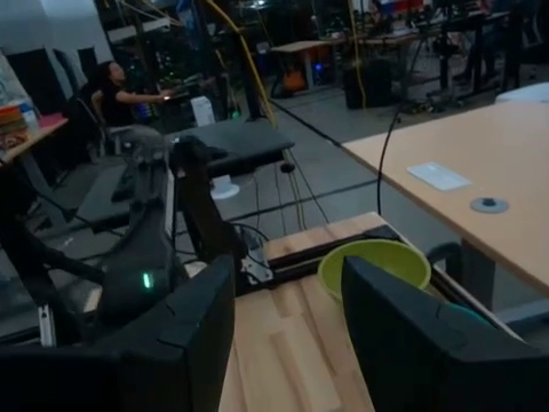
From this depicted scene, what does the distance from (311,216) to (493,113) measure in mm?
1471

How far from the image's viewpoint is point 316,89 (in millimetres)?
5873

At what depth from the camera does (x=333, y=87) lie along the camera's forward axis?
5842 millimetres

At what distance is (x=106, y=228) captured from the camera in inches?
45.42

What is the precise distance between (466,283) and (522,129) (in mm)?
725

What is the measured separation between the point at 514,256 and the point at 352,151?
0.71 metres

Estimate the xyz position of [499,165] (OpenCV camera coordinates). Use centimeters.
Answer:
(59.9, -10.9, 102.2)

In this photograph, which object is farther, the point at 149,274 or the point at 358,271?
the point at 149,274

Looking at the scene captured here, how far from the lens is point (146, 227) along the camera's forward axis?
37.6 centimetres

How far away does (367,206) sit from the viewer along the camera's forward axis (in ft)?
8.81

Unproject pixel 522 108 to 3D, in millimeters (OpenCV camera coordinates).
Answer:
(892, -354, 1384)

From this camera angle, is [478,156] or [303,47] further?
[303,47]

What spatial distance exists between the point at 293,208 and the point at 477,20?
296.1 centimetres

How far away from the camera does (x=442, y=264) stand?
0.75m

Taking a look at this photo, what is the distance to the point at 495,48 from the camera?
416.1 cm

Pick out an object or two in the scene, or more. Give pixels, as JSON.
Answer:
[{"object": "seated person", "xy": [117, 93]}]

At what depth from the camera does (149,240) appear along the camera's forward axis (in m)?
0.36

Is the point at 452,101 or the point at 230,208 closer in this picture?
the point at 230,208
